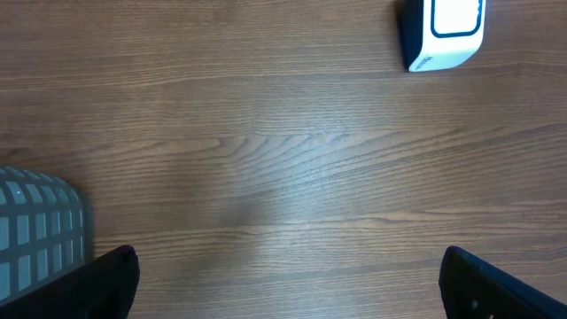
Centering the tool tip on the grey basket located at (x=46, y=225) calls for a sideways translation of 23.5 cm to the left.
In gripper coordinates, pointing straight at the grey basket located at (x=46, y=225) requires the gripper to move down.
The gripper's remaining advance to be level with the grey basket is 15.2 cm.
